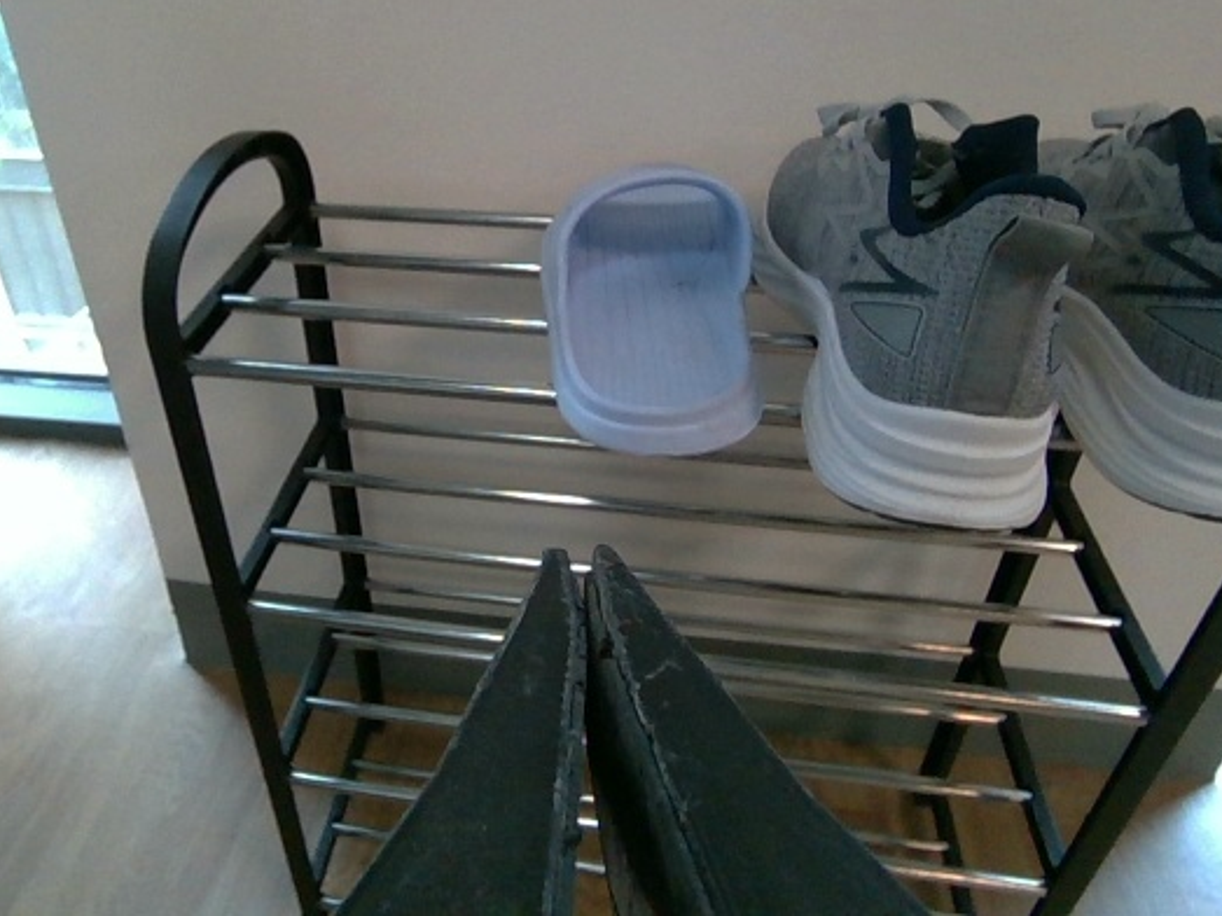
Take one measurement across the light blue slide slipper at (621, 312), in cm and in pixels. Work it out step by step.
Actual size: about 8.8 cm
Edges: (547, 317), (741, 306)
Apparent size = sqrt((741 - 547)^2 + (317 - 306)^2) = 194 px
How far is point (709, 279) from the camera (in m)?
0.448
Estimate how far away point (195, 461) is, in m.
0.475
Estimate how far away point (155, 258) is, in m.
0.422
